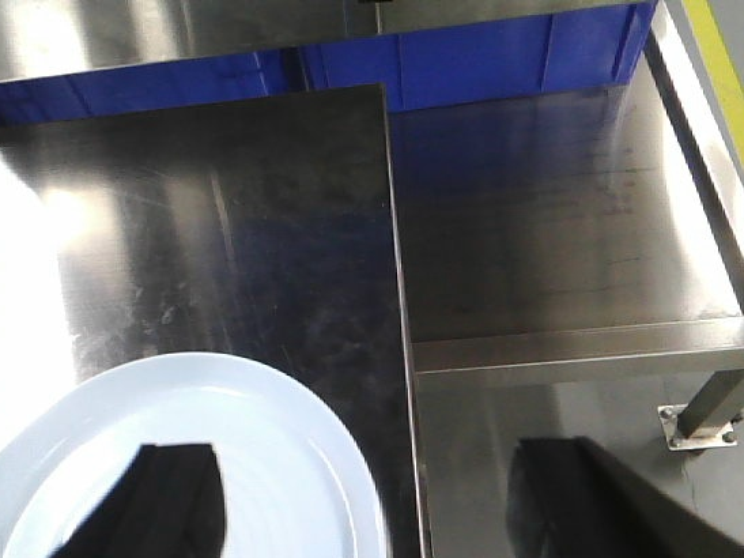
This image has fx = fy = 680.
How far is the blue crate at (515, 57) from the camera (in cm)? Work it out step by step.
Physical size ~ 45.3 cm
Edge pixels: (311, 85), (644, 40)
Size in the image = sqrt((644 - 311)**2 + (85 - 40)**2) = 336 px
Depth = focal length * physical size / size in the image = 680 * 45.3 / 336 = 91.7 cm
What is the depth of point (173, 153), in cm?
42.7
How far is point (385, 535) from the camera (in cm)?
28.3
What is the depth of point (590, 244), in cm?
85.2
